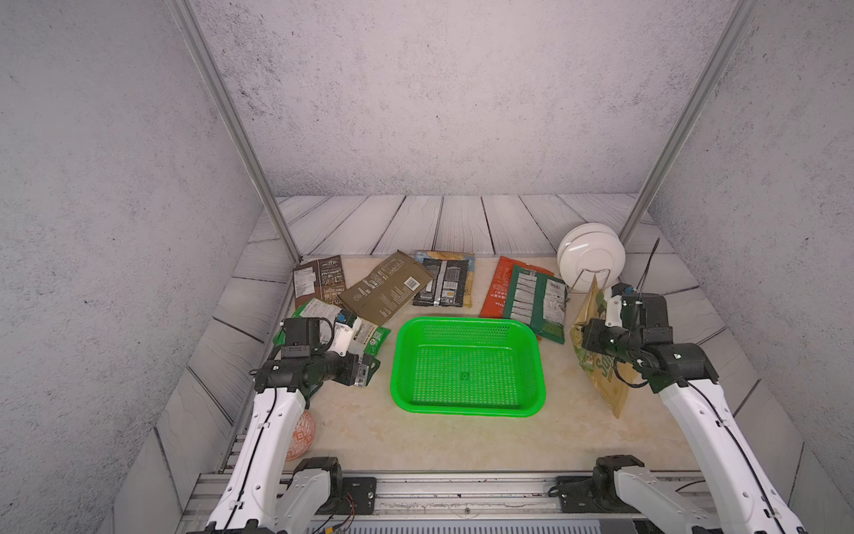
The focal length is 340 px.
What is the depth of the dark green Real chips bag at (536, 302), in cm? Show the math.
Actual size ≈ 18.8 cm
Edges: (507, 294), (565, 311)
Apparent size = √((565 - 507)² + (311 - 294)²) = 60 px
Depth = focal length × actual size / apparent size = 340 × 18.8 / 60 = 106.5 cm
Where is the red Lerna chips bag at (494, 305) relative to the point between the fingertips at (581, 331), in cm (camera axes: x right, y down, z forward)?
-14.4, -3.4, 31.6
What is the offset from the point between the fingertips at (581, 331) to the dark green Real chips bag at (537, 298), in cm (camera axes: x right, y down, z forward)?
-0.5, -5.8, 32.3
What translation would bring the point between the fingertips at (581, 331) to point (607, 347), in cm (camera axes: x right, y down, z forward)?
-0.7, 1.1, -13.0
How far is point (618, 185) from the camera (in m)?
1.05
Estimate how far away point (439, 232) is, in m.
1.19
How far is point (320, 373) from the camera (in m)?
0.63
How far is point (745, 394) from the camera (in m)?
0.75
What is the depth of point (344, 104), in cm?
87.4
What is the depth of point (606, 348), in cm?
63.6
